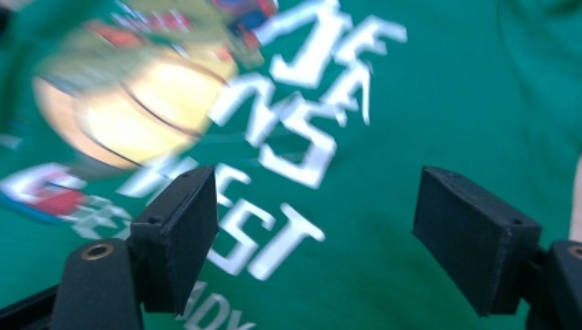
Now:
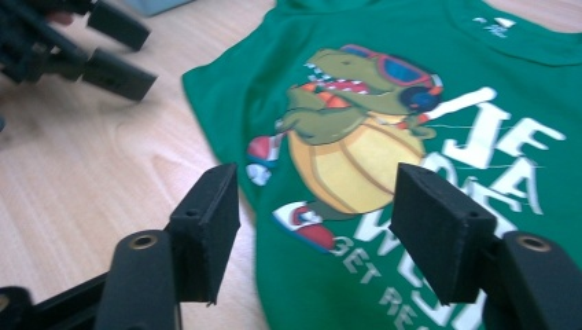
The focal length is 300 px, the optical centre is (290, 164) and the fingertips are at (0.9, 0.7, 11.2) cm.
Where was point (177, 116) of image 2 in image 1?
out of view
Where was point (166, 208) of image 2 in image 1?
out of view
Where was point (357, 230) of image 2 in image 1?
[125, 184]
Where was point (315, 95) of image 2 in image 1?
[103, 38]
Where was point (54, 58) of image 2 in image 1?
out of view
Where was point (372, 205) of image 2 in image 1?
[159, 151]
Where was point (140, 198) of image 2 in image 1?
out of view
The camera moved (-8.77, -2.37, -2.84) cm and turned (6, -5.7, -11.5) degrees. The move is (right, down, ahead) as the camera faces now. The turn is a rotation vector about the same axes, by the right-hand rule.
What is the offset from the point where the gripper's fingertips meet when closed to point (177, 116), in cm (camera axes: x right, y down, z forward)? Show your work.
Match in image 1: out of view, so can't triangulate
Depth by eye ~ 20.8 cm
Right of the camera = (x - centre x) * depth / focal length = (177 - 290) * 20.8 / 300 = -7.8 cm
Down from the camera = (y - centre y) * depth / focal length = (116 - 164) * 20.8 / 300 = -3.3 cm
Offset = (right, down, depth) - fingertips = (-7.8, -3.3, 20.8) - (0.9, 0.7, 11.2) = (-8.7, -4.0, 9.6) cm
Would the fingertips close on that exact spot? no
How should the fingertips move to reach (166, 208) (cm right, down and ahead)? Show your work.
Match in image 1: out of view, so can't triangulate
Depth by eye ~ 16.4 cm
Right of the camera = (x - centre x) * depth / focal length = (166 - 290) * 16.4 / 300 = -6.8 cm
Down from the camera = (y - centre y) * depth / focal length = (208 - 164) * 16.4 / 300 = 2.4 cm
Offset = (right, down, depth) - fingertips = (-6.8, 2.4, 16.4) - (0.9, 0.7, 11.2) = (-7.7, 1.7, 5.2) cm
Would the fingertips close on that exact spot? no
